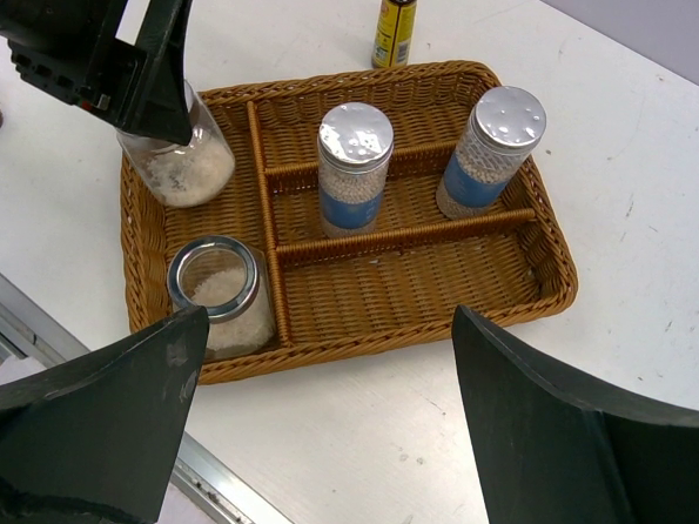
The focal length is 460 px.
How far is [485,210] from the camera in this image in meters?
0.476

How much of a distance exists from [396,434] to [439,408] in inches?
1.88

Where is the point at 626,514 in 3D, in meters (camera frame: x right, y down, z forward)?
(0.037, 0.034, 0.061)

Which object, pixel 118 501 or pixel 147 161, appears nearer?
pixel 118 501

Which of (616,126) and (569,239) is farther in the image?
(616,126)

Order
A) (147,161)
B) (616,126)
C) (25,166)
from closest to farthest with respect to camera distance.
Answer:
(147,161)
(25,166)
(616,126)

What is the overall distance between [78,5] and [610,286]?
0.515m

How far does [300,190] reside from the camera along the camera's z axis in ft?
1.621

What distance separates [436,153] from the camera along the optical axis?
475 mm

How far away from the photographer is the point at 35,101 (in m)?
0.534

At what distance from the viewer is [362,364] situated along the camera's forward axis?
44.2 centimetres

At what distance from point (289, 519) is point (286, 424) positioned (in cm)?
7.9

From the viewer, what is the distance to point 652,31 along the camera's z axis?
22.95 inches

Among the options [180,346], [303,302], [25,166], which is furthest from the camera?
[25,166]

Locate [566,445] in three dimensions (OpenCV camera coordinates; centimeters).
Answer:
(3.5, 2.9, 7.3)

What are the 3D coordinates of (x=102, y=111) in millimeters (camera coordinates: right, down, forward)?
(-155, -95, 288)

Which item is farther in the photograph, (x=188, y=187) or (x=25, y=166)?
(x=25, y=166)

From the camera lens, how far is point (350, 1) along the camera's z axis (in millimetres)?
617

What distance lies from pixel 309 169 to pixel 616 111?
0.401 m

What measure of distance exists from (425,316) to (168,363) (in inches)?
14.10

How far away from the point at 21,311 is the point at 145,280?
15.4 centimetres

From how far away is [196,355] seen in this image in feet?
0.466

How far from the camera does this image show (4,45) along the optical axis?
0.562m
